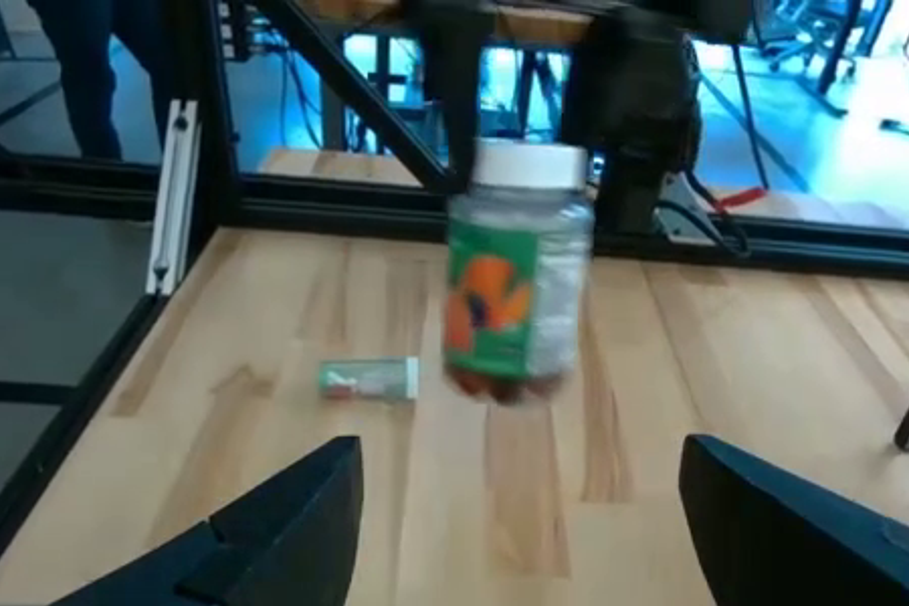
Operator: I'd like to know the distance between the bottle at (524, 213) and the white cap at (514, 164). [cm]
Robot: Around 2 cm.
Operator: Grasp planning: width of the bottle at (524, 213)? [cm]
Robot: Around 6 cm.
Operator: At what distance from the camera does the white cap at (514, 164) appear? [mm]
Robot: Around 266 mm.
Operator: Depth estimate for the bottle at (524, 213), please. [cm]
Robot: Around 27 cm.
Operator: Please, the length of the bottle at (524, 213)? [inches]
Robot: Around 4 in.
